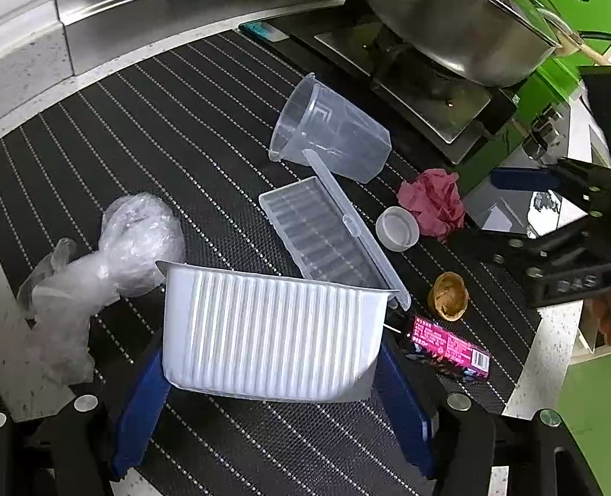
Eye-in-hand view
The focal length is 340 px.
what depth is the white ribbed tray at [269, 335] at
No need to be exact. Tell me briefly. Roughly 98 millimetres.
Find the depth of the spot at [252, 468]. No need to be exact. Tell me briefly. 154 millimetres from the camera.
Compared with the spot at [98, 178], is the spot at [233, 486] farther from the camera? no
